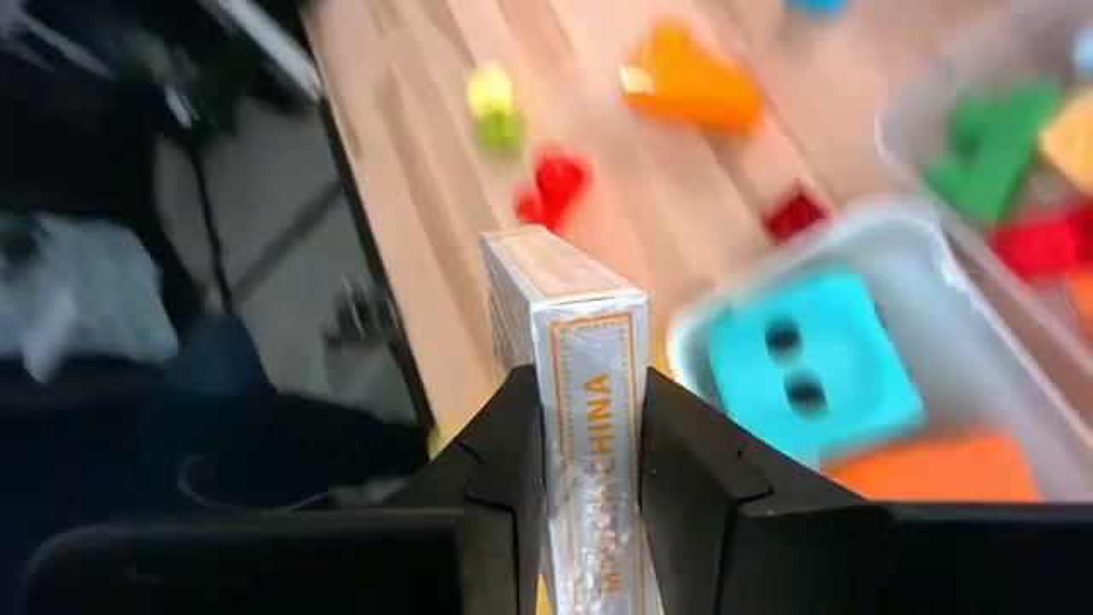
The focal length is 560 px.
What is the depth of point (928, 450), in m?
0.242
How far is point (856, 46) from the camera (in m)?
0.336
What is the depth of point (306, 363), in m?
1.966
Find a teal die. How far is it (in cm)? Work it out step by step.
Position in the image: (817, 392)
Edges: (775, 291), (843, 452)
Apparent size = √((843 - 775)² + (452 - 291)²) = 175 px
Physical size ≈ 7.9 cm
Distance from the camera = focal length × physical size / apparent size = 560 × 7.9 / 175 = 25.3 cm
